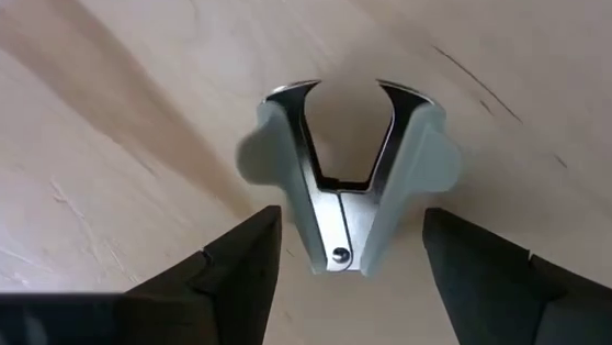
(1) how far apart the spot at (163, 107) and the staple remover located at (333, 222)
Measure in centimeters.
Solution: 6.6
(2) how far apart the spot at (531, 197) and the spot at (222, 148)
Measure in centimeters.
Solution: 9.7
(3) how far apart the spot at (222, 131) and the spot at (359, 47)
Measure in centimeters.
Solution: 5.0
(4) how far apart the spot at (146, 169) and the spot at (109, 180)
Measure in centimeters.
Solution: 1.4
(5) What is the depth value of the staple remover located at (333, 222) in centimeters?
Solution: 10.1
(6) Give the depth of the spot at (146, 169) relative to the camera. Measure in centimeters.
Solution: 11.9
